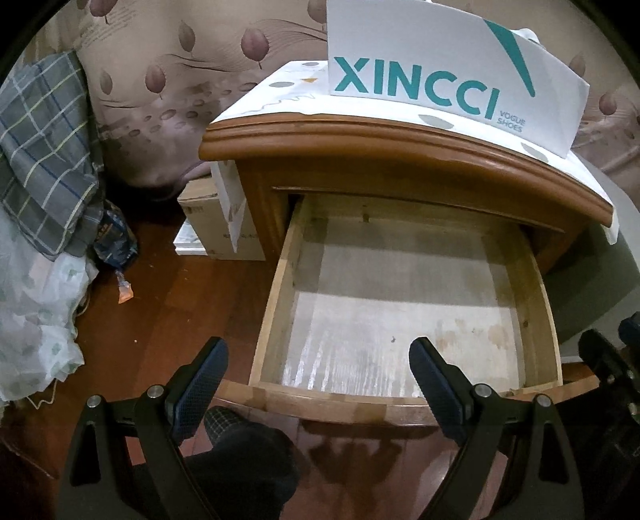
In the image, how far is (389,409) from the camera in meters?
0.136

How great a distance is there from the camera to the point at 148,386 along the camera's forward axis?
48.3cm

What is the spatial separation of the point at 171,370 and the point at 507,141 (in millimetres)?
756

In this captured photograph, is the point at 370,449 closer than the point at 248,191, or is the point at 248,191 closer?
the point at 248,191

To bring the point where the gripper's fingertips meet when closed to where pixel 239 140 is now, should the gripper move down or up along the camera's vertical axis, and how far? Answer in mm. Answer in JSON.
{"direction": "up", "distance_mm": 138}

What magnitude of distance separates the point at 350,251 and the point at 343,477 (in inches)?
17.97

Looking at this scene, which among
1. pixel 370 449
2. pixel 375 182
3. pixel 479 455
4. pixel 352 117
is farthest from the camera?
pixel 370 449

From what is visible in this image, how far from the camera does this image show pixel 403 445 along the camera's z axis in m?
0.407

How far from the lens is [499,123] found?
165 mm

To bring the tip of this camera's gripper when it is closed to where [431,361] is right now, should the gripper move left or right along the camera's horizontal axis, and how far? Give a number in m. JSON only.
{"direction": "right", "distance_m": 0.046}

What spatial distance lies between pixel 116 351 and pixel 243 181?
700 millimetres

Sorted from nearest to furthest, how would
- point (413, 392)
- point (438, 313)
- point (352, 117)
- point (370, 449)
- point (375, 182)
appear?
point (352, 117) < point (375, 182) < point (413, 392) < point (438, 313) < point (370, 449)

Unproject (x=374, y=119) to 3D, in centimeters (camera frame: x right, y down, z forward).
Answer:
(4.1, -11.4, 15.5)

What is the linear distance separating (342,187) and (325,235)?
0.158 m

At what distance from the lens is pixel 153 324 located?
0.588 metres

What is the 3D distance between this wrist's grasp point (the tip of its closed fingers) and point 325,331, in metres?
0.175

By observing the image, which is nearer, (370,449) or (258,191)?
(258,191)

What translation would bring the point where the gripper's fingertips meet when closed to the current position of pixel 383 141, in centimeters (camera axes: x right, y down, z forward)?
(4.6, -12.8, 2.4)

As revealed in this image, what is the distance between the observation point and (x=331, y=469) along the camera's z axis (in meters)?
0.390

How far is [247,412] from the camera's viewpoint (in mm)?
467

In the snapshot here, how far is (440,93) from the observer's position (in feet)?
0.541

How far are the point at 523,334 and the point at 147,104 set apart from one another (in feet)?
3.083

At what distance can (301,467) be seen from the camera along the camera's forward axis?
1.295ft

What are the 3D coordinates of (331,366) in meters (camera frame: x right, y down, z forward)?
(0.014, 0.111, 0.277)

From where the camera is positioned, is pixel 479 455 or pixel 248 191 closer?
pixel 479 455

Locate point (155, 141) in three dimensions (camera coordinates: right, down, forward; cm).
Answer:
(-46.6, -37.4, 51.5)

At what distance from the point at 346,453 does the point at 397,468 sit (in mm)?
120
